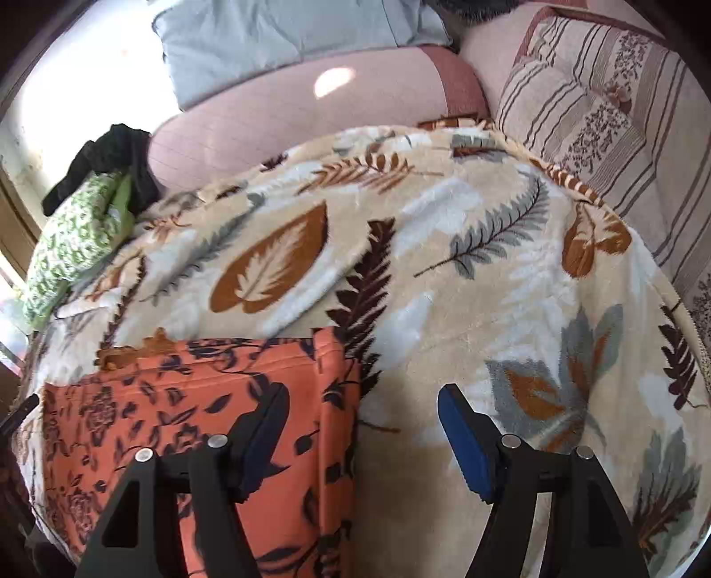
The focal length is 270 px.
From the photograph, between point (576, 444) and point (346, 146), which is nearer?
point (576, 444)

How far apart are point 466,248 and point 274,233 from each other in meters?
0.223

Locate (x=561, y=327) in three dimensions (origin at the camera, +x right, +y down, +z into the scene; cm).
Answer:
(15.9, 1.1, 17.5)

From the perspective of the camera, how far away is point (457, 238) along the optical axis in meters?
0.250

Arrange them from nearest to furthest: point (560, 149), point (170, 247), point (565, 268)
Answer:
point (565, 268), point (560, 149), point (170, 247)

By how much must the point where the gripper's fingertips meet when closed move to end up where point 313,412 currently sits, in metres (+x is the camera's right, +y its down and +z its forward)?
(-0.029, 0.022, 0.023)

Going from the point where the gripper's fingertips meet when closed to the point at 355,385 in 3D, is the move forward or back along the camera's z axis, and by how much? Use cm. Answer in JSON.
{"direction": "forward", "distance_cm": 4.1}

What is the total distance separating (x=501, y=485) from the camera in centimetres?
5.9

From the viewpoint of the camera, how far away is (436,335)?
0.646ft

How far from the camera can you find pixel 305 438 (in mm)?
143

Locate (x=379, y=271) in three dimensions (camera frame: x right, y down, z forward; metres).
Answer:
(0.017, -0.038, 0.245)

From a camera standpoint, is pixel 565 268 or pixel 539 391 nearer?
pixel 539 391

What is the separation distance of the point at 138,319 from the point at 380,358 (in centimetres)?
34.1

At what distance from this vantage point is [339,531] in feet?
0.367

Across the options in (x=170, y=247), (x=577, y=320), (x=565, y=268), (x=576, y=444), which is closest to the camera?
(x=576, y=444)

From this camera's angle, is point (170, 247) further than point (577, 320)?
Yes

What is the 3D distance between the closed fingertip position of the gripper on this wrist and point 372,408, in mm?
55

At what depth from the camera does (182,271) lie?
32.3 centimetres

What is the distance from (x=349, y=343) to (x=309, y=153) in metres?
0.358

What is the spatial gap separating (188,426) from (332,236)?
0.756 feet

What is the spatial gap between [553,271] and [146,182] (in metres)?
0.713

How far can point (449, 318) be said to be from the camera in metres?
0.203

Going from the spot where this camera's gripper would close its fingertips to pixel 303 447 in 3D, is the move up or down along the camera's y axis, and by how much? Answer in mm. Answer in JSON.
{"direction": "down", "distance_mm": 39}

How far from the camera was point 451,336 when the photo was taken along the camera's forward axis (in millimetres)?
194

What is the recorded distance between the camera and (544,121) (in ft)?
0.841

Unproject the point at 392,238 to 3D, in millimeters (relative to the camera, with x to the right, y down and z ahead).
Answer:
(31, -74, 263)

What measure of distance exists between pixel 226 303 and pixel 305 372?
0.507ft
